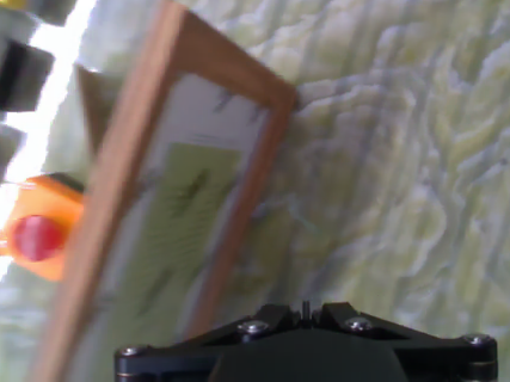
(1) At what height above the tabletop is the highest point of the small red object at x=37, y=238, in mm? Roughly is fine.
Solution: roughly 90mm
